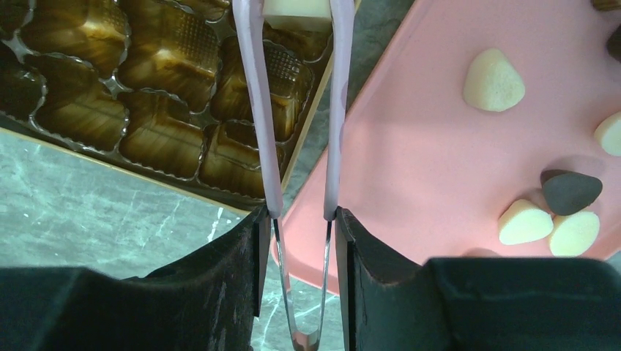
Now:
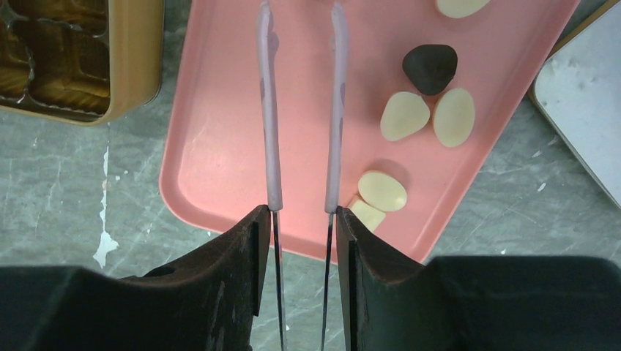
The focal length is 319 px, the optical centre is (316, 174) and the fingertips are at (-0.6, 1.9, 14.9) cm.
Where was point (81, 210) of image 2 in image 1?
[188, 240]
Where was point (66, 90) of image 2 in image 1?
[217, 160]
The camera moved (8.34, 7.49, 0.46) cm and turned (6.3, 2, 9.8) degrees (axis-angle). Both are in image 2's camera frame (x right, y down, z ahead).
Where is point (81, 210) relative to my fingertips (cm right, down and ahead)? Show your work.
Same point in image 1: (188, 240)
Lens distortion: small
With the camera's turn undone = (188, 240) rotated by (-6.3, -2, -9.8) degrees = (187, 302)
Parallax in x = 187 − 81 = 106 px
Pixels from centre = 187 − 316 = -129 px
Depth = (focal length × move right − pixels from centre × move ahead) ÷ parallax = (319 × 8.34 − (-129) × 0.46) ÷ 106 = (2660.46 − (-59.34)) ÷ 106 = 2719.8 ÷ 106 = 25.7 cm
Right of the camera ≈ -19.2 cm
Down from the camera ≈ 3.0 cm
From the fingertips = (right, down, depth) − fingertips = (-19.2, 3.0, 25.7) − (-0.6, 1.9, 14.9) = (-18.6, 1.1, 10.8) cm
Would the fingertips close on that exact spot? no
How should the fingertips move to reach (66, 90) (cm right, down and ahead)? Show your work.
Same point in image 1: (217, 160)
Lens distortion: small
With the camera's turn undone = (217, 160) rotated by (-6.3, -2, -9.8) degrees = (206, 213)
Parallax in x = 206 − 66 = 140 px
Pixels from centre = 206 − 316 = -110 px
Depth = (focal length × move right − pixels from centre × move ahead) ÷ parallax = (319 × 8.34 − (-110) × 0.46) ÷ 140 = (2660.46 − (-50.6)) ÷ 140 = 2711.06 ÷ 140 = 19.4 cm
Right of the camera ≈ -15.4 cm
Down from the camera ≈ -5.2 cm
From the fingertips = (right, down, depth) − fingertips = (-15.4, -5.2, 19.4) − (-0.6, 1.9, 14.9) = (-14.8, -7.1, 4.5) cm
Would the fingertips close on that exact spot? no
